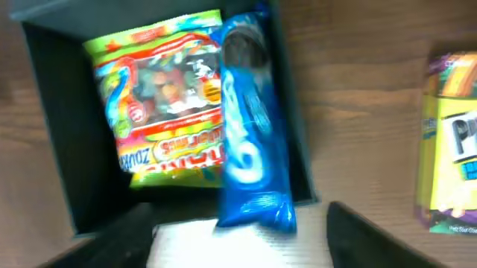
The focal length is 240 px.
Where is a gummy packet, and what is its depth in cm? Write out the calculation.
Position in the image: (165, 97)
Endpoints: (151, 24), (192, 187)
Span in pixels = √((192 - 151)² + (187 - 24)²) = 168 px
Physical span ≈ 15.8 cm
Distance from the camera = focal length × physical span / span in pixels = 240 × 15.8 / 168 = 22.6 cm
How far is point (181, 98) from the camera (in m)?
0.225
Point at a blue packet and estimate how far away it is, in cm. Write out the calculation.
Position in the image: (250, 127)
Endpoints: (256, 223), (260, 28)
Span in pixels = √((260 - 256)² + (223 - 28)²) = 195 px
Physical span ≈ 14.8 cm
Distance from the camera = focal length × physical span / span in pixels = 240 × 14.8 / 195 = 18.2 cm
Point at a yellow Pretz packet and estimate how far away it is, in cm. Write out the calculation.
Position in the image: (451, 149)
Endpoints: (445, 42), (445, 233)
Span in pixels = 233 - 42 = 191 px
Physical span ≈ 16.4 cm
Distance from the camera = focal length × physical span / span in pixels = 240 × 16.4 / 191 = 20.6 cm
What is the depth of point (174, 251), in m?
0.271
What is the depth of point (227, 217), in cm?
17.3
